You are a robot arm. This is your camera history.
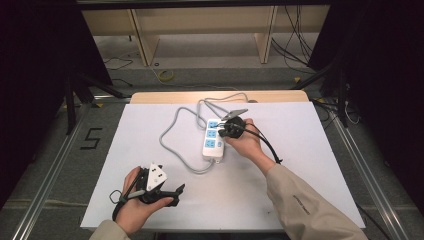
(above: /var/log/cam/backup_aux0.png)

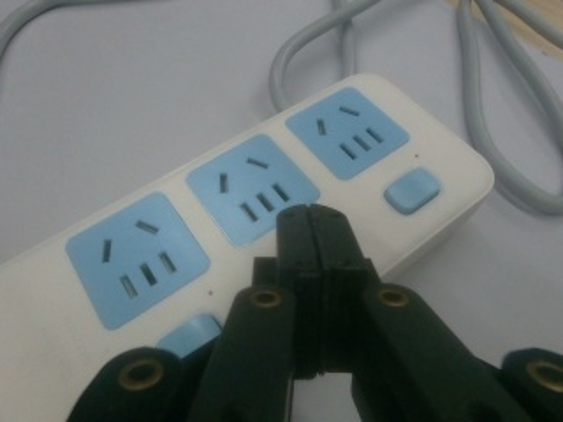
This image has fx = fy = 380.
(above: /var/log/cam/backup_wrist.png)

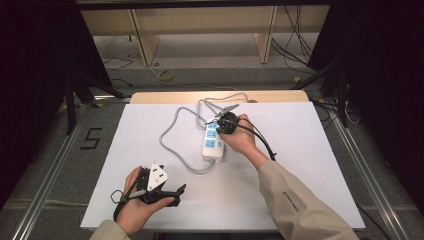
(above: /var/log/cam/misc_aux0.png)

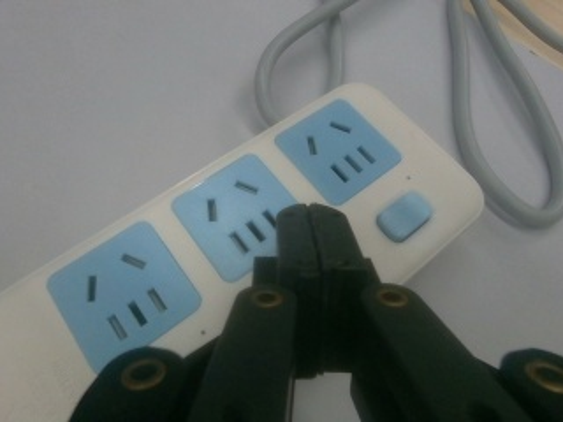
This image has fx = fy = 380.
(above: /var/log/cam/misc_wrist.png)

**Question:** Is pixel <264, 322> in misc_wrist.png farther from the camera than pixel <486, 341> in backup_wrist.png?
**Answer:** no

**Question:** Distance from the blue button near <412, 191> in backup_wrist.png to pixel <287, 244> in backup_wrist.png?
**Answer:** approximately 6.1 centimeters

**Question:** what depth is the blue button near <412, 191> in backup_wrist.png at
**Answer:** approximately 12.7 centimeters

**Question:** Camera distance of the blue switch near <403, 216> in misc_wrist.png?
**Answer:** approximately 12.5 centimeters

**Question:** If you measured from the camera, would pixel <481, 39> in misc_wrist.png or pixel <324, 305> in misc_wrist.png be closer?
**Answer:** pixel <324, 305> in misc_wrist.png

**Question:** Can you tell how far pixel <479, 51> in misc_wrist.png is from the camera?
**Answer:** approximately 20.2 centimeters

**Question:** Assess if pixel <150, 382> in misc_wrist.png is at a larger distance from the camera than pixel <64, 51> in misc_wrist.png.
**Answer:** no

